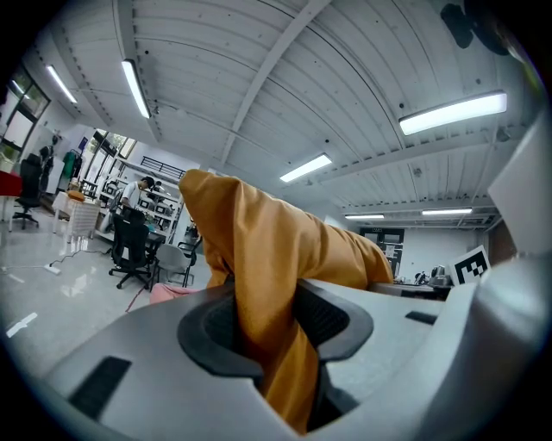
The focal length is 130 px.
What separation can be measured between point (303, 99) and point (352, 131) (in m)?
0.81

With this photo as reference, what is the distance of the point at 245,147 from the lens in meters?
2.51

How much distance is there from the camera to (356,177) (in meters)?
2.43

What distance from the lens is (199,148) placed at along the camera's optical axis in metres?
2.81

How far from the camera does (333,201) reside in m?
4.02

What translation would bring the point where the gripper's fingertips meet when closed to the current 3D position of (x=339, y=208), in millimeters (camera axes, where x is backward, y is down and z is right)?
(-4181, -407, 2257)

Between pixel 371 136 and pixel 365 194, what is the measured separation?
1882 millimetres

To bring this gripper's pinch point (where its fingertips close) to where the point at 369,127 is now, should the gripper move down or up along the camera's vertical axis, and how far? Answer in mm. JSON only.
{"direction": "up", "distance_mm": 1286}

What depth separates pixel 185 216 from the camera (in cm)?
283.6

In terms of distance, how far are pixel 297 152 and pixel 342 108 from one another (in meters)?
1.17

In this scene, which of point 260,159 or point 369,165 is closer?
point 369,165

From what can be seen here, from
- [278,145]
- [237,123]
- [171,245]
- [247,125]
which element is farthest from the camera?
[278,145]

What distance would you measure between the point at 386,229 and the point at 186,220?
21.844ft

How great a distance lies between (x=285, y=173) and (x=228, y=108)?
59.14 inches

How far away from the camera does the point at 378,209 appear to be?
3.25 meters

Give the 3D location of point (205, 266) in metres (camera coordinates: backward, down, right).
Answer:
(-3.074, 1.259, -1.820)

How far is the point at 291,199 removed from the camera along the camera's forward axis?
4621 millimetres

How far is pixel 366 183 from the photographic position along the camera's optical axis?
8.301ft

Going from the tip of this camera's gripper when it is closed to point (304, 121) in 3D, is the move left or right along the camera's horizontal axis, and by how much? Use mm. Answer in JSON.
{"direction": "right", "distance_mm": 417}

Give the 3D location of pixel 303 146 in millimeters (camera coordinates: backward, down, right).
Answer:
(-2116, -1288, 502)

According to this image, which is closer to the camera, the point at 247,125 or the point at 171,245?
the point at 171,245

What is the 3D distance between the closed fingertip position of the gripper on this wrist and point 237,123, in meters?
2.21

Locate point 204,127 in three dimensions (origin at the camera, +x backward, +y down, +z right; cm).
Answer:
(-205.3, -178.4, -136.8)

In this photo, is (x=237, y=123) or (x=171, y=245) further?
(x=237, y=123)

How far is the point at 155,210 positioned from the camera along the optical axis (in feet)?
7.38

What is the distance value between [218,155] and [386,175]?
3851 millimetres

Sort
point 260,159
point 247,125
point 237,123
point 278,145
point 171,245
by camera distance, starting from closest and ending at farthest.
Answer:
point 171,245 < point 237,123 < point 247,125 < point 278,145 < point 260,159
